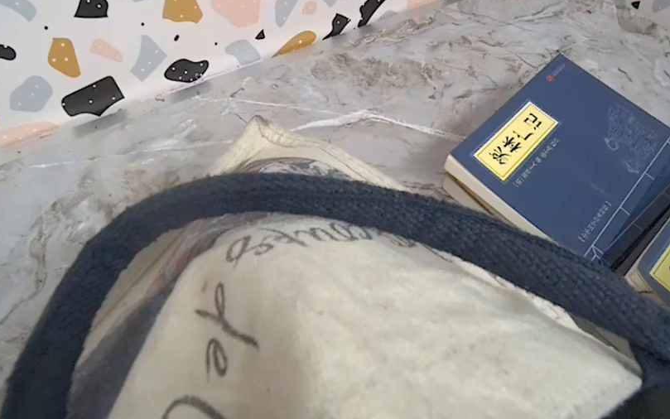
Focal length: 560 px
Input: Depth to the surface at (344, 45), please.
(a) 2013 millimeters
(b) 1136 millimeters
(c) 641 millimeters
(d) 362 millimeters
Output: c
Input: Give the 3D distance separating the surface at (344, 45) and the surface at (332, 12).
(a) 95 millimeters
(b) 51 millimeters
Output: b
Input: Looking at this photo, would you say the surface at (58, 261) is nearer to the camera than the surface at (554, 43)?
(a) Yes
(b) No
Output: a
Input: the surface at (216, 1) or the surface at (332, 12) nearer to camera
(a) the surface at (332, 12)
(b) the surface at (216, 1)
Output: b
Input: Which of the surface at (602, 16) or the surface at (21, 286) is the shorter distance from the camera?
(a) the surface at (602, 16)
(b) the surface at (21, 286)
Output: b
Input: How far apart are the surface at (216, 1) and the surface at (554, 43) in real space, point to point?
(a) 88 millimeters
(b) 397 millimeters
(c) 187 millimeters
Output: b
